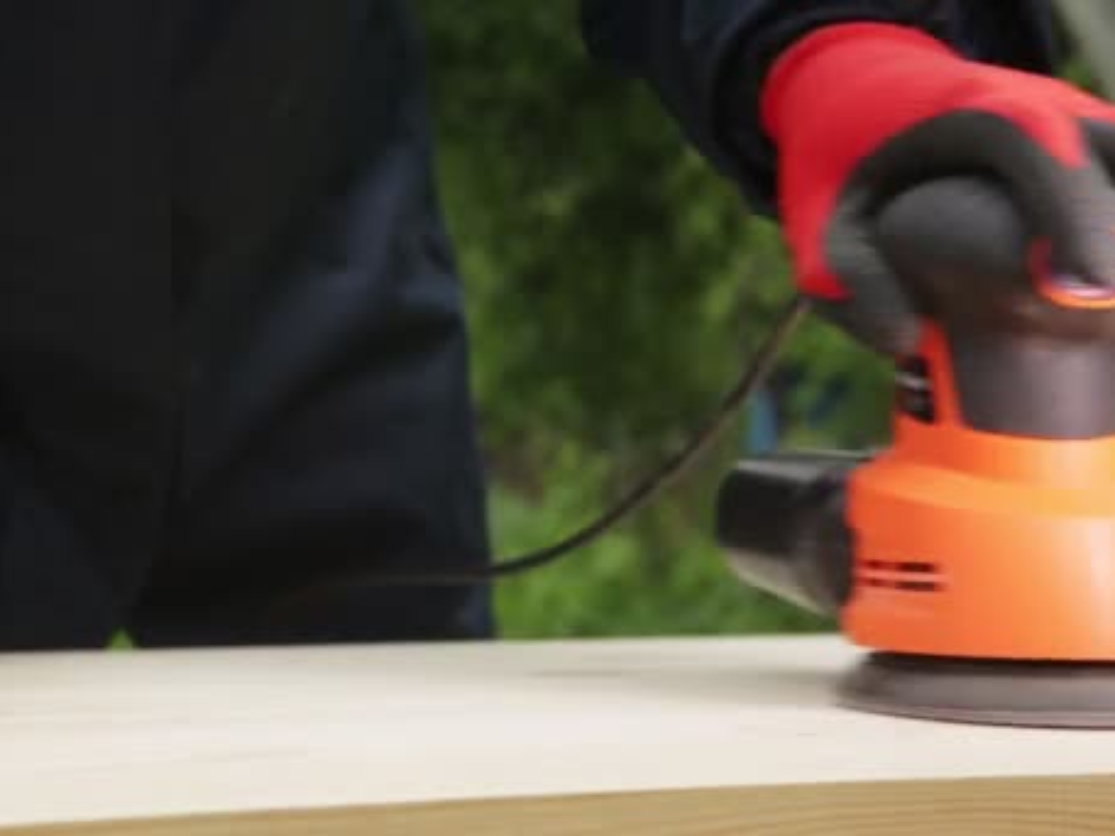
The glove cuff at [839, 64] sits 1.3 m from the camera.
The camera is separated from the black power cord by 1.7 m.
From where the picture was taken, the point at [33, 485] is about 1.8 m away.
The vector from the glove cuff at [839, 64] to the black power cord at [619, 507] has a length of 0.4 m.
The distance from the camera to the point at [106, 341] comes out to 1.7 m.
